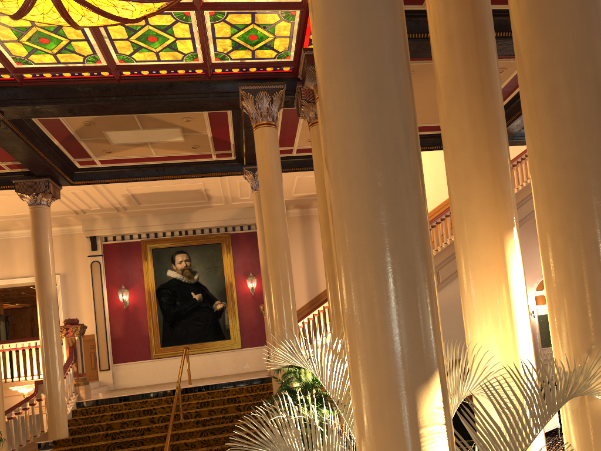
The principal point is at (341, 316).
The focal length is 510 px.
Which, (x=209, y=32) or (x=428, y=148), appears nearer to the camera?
(x=209, y=32)

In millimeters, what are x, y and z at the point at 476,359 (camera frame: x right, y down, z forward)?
(729, 230, 2721)

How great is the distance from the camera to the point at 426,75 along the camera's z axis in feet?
26.9

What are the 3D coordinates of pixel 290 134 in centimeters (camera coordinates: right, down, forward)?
(-102, -351, 987)

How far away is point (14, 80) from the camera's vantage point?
692 centimetres

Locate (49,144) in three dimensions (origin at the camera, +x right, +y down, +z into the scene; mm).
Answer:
(-5127, -2992, 8896)

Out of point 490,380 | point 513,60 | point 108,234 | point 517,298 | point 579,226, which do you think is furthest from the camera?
point 108,234

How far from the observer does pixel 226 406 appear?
10.3 meters

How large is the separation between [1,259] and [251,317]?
23.4 ft

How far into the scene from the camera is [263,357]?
1512cm

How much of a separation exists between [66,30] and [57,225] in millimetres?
9591

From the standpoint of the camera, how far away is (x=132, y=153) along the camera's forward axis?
9.84m

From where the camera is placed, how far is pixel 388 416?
66.1 inches

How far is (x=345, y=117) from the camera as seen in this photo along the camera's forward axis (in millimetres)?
1740

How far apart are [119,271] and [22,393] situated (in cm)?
489

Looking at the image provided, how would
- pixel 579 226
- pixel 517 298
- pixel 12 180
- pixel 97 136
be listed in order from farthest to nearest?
pixel 12 180 → pixel 97 136 → pixel 517 298 → pixel 579 226

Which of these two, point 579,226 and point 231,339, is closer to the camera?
point 579,226

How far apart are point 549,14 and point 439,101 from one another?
977 millimetres

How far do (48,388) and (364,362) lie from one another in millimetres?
9693

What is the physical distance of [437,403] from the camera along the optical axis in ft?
5.61

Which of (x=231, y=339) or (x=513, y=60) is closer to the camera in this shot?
(x=513, y=60)

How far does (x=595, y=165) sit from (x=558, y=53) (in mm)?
450

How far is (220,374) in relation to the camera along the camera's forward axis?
48.8ft
